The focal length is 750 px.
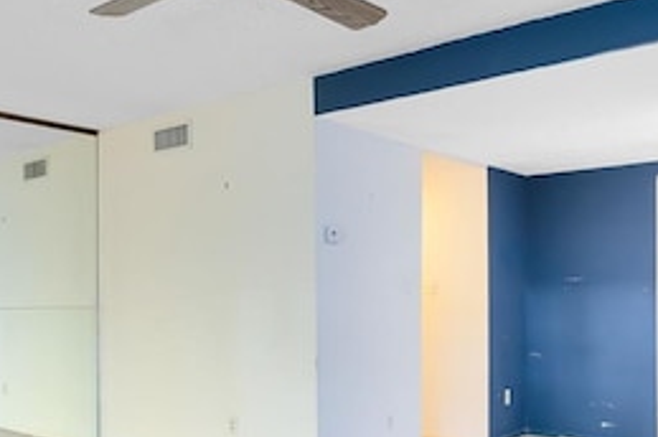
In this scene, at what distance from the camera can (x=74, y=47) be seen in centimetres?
392

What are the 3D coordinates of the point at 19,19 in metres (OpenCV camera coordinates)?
(-1.47, -0.93, 3.51)

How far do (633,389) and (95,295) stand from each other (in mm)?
4453

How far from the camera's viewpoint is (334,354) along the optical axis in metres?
4.69

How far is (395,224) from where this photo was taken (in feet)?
17.6

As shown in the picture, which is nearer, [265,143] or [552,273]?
[265,143]

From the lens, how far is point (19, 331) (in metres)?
5.57

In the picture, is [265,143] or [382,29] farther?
[265,143]

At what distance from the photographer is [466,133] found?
526 centimetres

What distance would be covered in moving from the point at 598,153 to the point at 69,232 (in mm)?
4128

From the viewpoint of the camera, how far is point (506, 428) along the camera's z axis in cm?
652

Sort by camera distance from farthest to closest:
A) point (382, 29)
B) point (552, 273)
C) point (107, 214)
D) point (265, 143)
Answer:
point (552, 273) > point (107, 214) > point (265, 143) > point (382, 29)

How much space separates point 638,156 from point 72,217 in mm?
4449

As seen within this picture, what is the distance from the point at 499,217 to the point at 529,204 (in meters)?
0.60

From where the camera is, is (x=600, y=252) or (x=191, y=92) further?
(x=600, y=252)

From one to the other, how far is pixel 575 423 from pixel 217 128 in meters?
4.01

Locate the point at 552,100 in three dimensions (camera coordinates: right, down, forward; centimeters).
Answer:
(121, -63, 448)

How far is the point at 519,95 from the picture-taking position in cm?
436

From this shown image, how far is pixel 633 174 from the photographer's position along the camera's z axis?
21.6 feet

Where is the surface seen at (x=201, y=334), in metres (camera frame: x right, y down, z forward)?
(-0.90, 0.82, 5.13)

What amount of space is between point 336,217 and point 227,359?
1.21 m

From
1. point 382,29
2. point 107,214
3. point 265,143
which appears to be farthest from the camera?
point 107,214

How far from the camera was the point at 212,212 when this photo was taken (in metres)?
5.14
